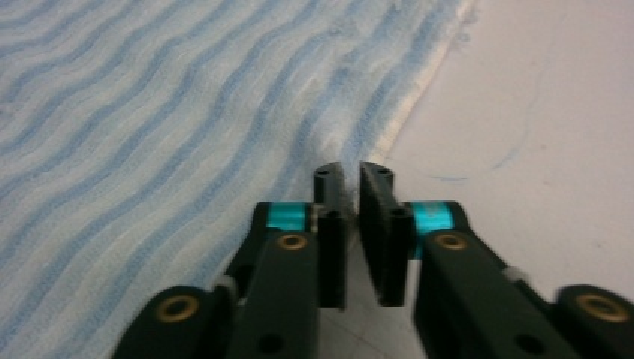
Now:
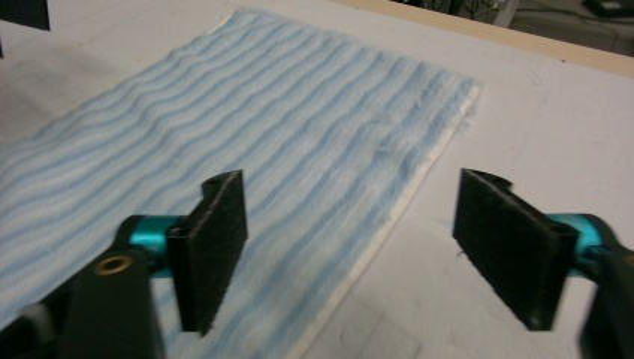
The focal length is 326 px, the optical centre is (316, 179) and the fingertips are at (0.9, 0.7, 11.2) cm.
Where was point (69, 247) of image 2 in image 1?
out of view
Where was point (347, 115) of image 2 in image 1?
[290, 24]
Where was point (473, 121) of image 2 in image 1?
[474, 32]
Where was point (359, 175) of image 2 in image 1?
[310, 111]
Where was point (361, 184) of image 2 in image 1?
[313, 128]
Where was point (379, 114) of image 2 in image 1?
[338, 21]
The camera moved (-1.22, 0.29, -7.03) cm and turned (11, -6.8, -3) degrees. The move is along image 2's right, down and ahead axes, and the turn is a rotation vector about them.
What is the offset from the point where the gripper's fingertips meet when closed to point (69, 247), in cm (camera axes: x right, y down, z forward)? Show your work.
In image 1: out of view, so can't triangulate
Depth by eye ≈ 17.9 cm
Right of the camera ≈ -13.7 cm
Down from the camera ≈ 3.8 cm
From the fingertips = (right, down, depth) − fingertips = (-13.7, 3.8, 17.9) − (0.9, 0.7, 11.2) = (-14.6, 3.1, 6.7) cm
Would closing now pinch that exact spot? no
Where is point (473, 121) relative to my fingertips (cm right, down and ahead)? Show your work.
In image 1: (474, 32)
Lens distortion: small
Without the rotation = (474, 32) rotated by (-11, 6.8, 3) degrees = (519, 104)
Parallax in x = 519 − 473 = 46 px
Pixels from centre = 519 − 316 = 203 px
Depth = (focal length × move right − pixels from centre × move ahead) ÷ parallax = (326 × (-1.22) − 203 × (-7.03)) ÷ 46 = (-397.72 − (-1427.09)) ÷ 46 = 1029.37 ÷ 46 = 22.4 cm
Right of the camera = (x − centre x) × depth ÷ focal length = (473 − 316) × 22.4 ÷ 326 = 10.8 cm
Down from the camera = (y − centre y) × depth ÷ focal length = (121 − 179) × 22.4 ÷ 326 = -4.0 cm
From the fingertips = (right, down, depth) − fingertips = (10.8, -4.0, 22.4) − (0.9, 0.7, 11.2) = (9.9, -4.7, 11.2) cm
Would closing now pinch that exact spot? no
